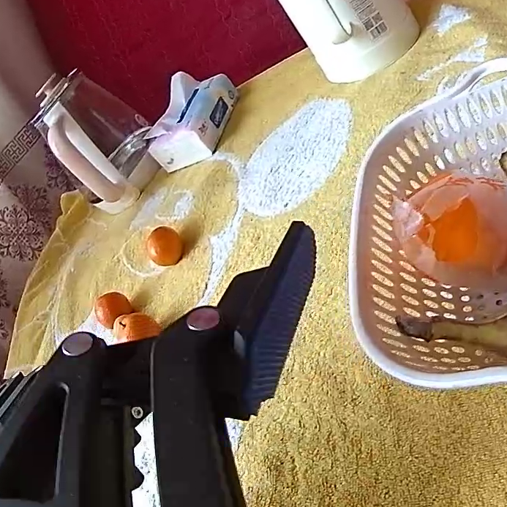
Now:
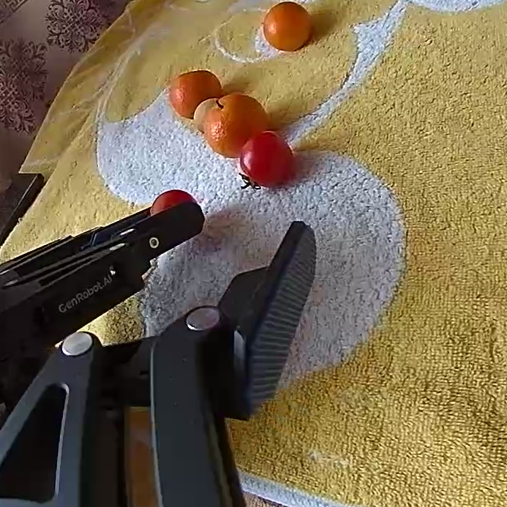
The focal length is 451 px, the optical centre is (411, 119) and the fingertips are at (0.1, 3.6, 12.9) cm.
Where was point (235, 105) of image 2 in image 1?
[133, 325]
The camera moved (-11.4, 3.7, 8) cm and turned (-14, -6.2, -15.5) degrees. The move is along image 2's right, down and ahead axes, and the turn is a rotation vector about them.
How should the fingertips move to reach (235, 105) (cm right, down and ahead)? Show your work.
Match in image 1: (133, 325)
Lens distortion: too large to triangulate
Estimated depth: about 25.5 cm
Right of the camera: about -10.5 cm
Down from the camera: about -0.8 cm
From the fingertips = (right, down, depth) - fingertips = (-10.5, -0.8, 25.5) - (0.1, 3.6, 12.9) = (-10.6, -4.4, 12.6) cm
Between the fingers? no
